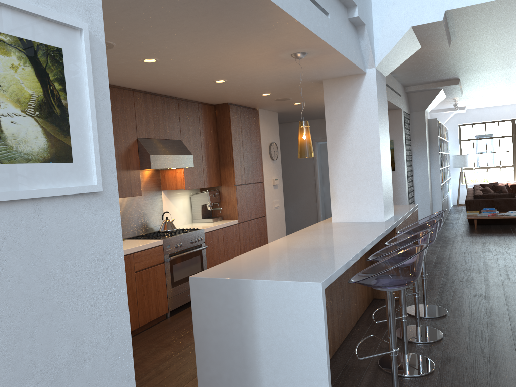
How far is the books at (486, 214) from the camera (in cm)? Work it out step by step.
Edges: (477, 215), (496, 214)
Physical size ≈ 40.0 cm
Apparent size = sqrt((496 - 477)^2 + (215 - 214)^2) = 19 px
Focal length ≈ 450 px
Distance = focal length * physical size / apparent size = 450 * 40.0 / 19 = 947.4 cm
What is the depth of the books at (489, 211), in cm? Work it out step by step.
Edges: (480, 211), (499, 212)
Physical size ≈ 39.9 cm
Apparent size = sqrt((499 - 480)^2 + (212 - 211)^2) = 19 px
Distance = focal length * physical size / apparent size = 450 * 39.9 / 19 = 945.0 cm
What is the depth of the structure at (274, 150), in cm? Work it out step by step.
Edges: (273, 142), (273, 160)
Physical size ≈ 30.7 cm
Apparent size = 160 - 142 = 18 px
Distance = focal length * physical size / apparent size = 450 * 30.7 / 18 = 767.5 cm
